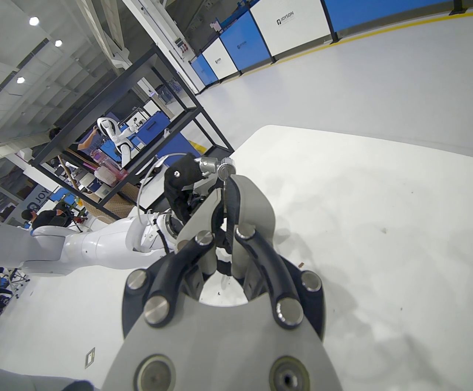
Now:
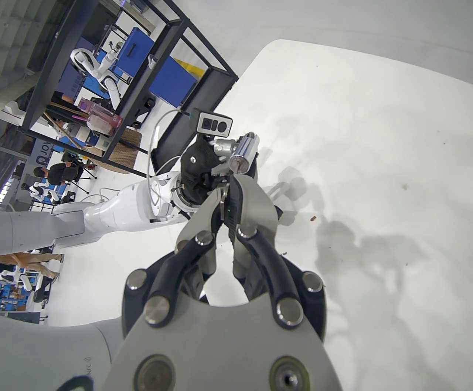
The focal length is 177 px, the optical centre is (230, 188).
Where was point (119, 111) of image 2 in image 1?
[128, 167]
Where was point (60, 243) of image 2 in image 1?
[28, 267]
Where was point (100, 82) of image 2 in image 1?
[117, 146]
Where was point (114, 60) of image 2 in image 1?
[133, 132]
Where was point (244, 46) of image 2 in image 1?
[244, 135]
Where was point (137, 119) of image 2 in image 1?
[141, 181]
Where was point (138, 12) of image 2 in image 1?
[163, 103]
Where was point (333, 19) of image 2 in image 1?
[316, 121]
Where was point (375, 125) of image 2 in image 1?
[349, 182]
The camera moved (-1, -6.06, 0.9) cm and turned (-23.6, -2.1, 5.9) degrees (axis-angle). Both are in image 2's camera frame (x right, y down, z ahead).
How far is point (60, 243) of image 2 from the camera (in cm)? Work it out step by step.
Match in image 1: (28, 267)
Lens distortion: too large to triangulate
Estimated depth: about 36.7 cm
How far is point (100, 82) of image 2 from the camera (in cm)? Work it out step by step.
Match in image 1: (117, 146)
Lens distortion: too large to triangulate
Estimated depth: about 243.1 cm
